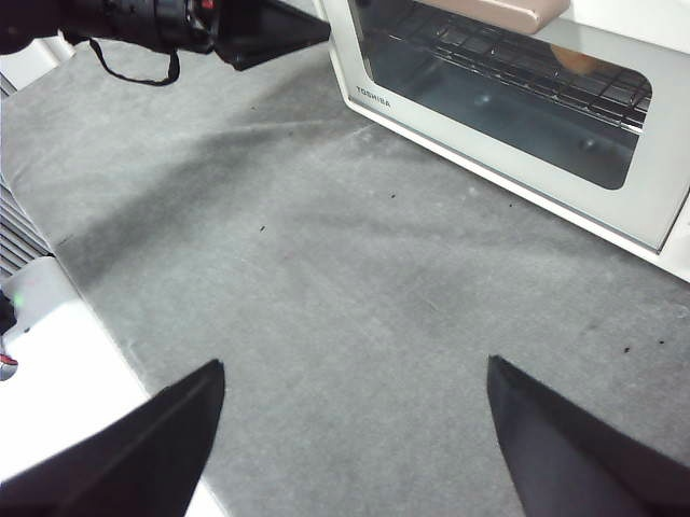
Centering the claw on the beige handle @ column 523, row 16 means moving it 0.076m to the right and 0.094m up.
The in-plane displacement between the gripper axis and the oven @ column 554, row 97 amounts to 0.168m to the right and 0.049m up.
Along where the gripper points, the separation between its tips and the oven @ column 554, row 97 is 0.326m.
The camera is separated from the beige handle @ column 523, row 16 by 0.221m.
